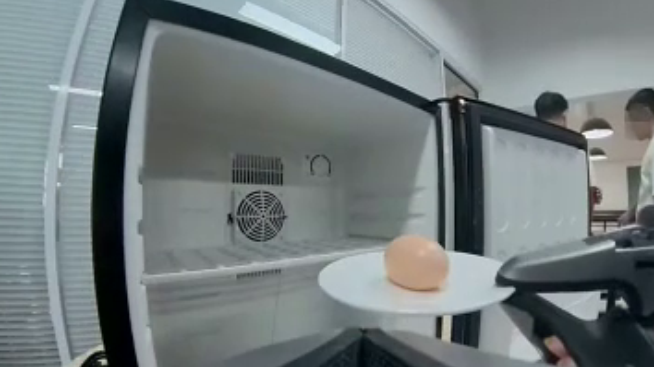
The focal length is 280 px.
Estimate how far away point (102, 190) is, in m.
0.148
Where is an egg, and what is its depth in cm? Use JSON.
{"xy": [418, 262], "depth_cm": 19.7}
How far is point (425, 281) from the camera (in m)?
0.193
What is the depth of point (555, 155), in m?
0.473
